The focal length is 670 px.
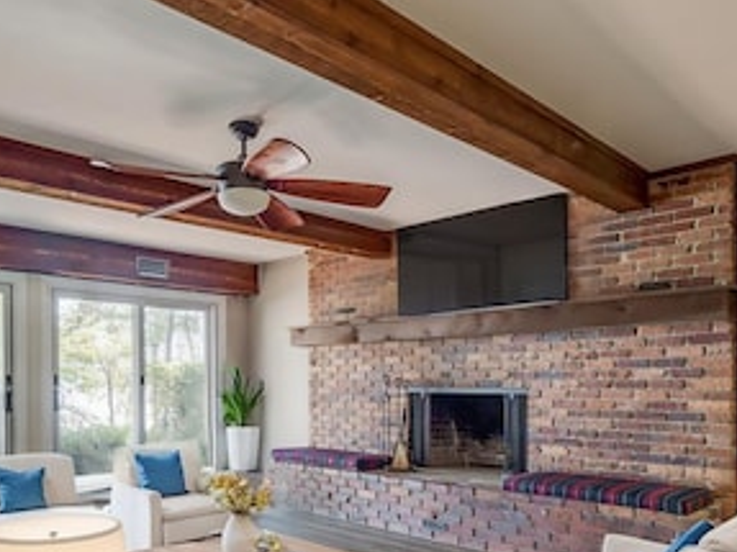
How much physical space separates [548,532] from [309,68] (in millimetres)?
3238

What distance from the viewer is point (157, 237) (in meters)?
5.96

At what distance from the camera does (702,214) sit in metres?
4.31

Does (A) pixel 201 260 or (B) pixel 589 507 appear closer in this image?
(B) pixel 589 507

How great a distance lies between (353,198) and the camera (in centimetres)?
353

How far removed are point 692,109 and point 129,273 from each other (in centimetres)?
467

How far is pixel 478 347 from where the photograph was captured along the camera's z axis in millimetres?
5286

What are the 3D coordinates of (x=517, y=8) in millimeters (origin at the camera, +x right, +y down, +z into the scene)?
(505, -896, 2542)

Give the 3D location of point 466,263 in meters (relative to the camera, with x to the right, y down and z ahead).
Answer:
(0.74, -0.06, 5.33)

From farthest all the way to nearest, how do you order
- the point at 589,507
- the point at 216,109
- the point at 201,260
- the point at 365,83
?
the point at 201,260 → the point at 589,507 → the point at 216,109 → the point at 365,83

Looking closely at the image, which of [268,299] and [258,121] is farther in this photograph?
[268,299]

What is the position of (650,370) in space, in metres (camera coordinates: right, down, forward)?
(1.80, 0.64, 4.36)

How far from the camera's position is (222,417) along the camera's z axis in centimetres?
704

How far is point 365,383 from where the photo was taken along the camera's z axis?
6.03 metres

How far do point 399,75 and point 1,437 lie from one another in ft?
15.9

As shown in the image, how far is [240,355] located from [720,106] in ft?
17.2

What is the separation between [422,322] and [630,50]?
2.94 m

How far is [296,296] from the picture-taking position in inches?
273

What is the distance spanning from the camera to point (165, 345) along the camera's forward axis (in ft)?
22.3

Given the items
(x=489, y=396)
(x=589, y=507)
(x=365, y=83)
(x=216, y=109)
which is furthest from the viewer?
(x=489, y=396)

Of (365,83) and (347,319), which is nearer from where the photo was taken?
(365,83)

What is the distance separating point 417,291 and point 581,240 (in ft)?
4.55

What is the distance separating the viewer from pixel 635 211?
179 inches
